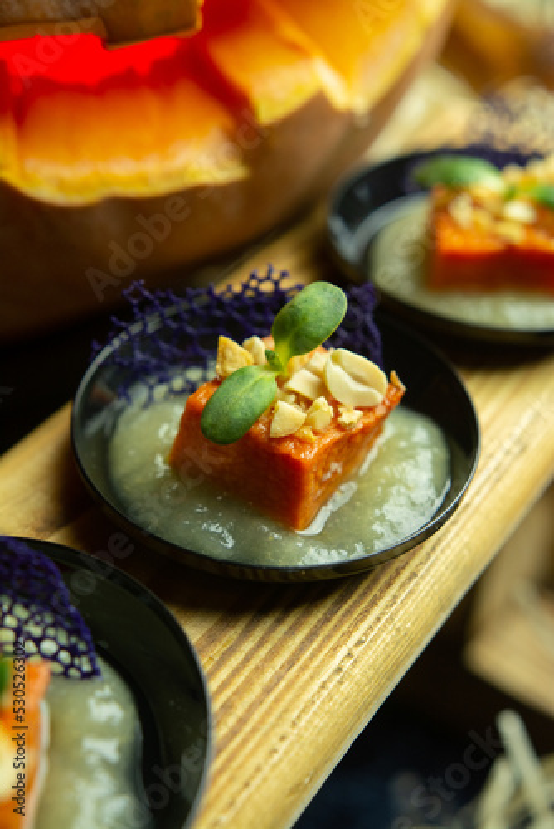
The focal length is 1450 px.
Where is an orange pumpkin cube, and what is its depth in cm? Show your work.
Location: (281, 460)
Edges: (170, 463), (367, 451)
Span in the image = √((367 - 170)² + (463 - 451)²) = 197 px
Physical span ≈ 4.3 cm
Depth = focal length · physical span / span in the image = 1450 · 4.3 / 197 = 31.6 cm
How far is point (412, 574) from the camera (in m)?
0.32
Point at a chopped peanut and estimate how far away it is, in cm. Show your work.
Location: (354, 378)
Edges: (327, 360), (382, 398)
Span in the image = √((382 - 327)² + (398 - 360)²) = 67 px
Physical span ≈ 1.5 cm
Depth = focal length · physical span / span in the image = 1450 · 1.5 / 67 = 32.5 cm
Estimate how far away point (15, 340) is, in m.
0.37
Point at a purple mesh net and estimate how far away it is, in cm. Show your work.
Location: (214, 315)
Edges: (95, 345), (374, 305)
Span in the image = √((374 - 95)² + (345 - 305)²) = 282 px
Physical span ≈ 7.0 cm
Depth = focal length · physical span / span in the image = 1450 · 7.0 / 282 = 36.0 cm
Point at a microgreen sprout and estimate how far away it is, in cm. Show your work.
Location: (264, 377)
Edges: (208, 438), (337, 287)
Span in the image = √((337 - 208)² + (438 - 287)²) = 199 px
Physical span ≈ 4.2 cm
Depth = focal length · physical span / span in the image = 1450 · 4.2 / 199 = 30.6 cm
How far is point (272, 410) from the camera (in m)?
0.31
